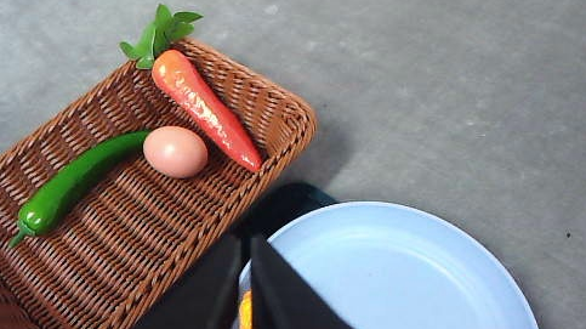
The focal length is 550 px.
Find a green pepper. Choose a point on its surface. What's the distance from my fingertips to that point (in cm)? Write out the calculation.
Where the fingertips would meet: pixel (246, 251), depth: about 12.3 cm
Green pepper: pixel (77, 182), depth: about 46.6 cm
Forward = object depth - fingertip depth = 46.6 - 12.3 = 34.3 cm
Right of the fingertips: about -14.2 cm
Down from the fingertips: about 2.4 cm
Straight-line distance = sqrt(forward^2 + right^2 + down^2) = sqrt(34.3^2 + (-14.2)^2 + 2.4^2) = 37.2 cm
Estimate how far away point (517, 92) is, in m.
0.52
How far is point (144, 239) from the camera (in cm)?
45.4
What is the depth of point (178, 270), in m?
0.37
